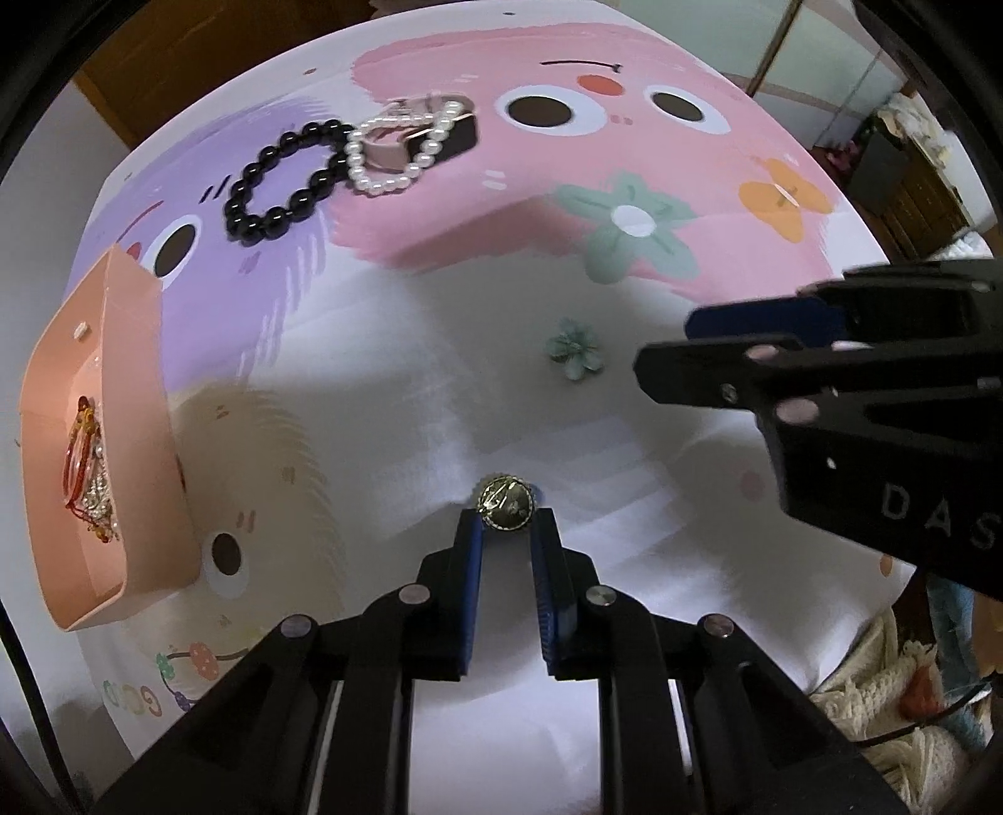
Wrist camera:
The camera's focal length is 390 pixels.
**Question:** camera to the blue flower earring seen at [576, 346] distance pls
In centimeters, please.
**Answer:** Around 14.0 centimeters.

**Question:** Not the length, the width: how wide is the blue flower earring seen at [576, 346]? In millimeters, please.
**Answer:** Around 21 millimeters.

